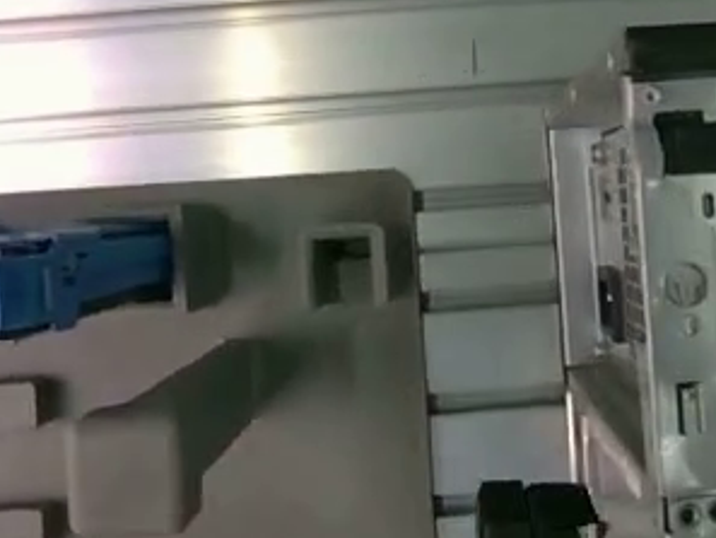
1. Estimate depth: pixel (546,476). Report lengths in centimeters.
37.6 centimeters.
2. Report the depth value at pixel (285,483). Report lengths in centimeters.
38.0 centimeters.
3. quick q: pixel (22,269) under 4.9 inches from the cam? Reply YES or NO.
NO.
